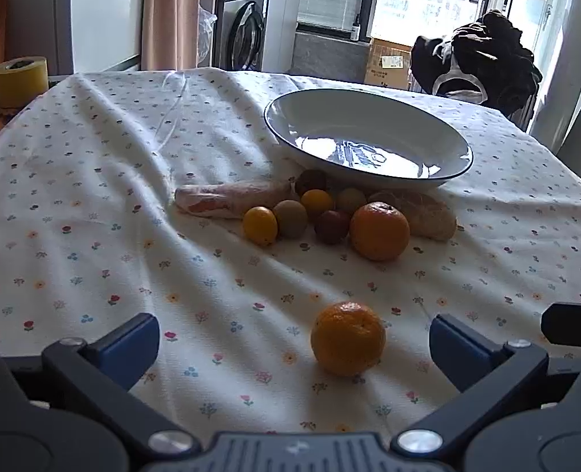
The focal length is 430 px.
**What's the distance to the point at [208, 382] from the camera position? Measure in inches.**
Its depth is about 8.0 inches.

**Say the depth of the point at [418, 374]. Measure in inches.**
Roughly 8.8 inches from the viewpoint.

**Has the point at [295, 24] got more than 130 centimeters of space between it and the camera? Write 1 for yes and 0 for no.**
1

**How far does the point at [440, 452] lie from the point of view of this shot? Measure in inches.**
2.3 inches or so.

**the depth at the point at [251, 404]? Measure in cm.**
It's 19.8 centimeters away.

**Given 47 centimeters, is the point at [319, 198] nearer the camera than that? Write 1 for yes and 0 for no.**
1

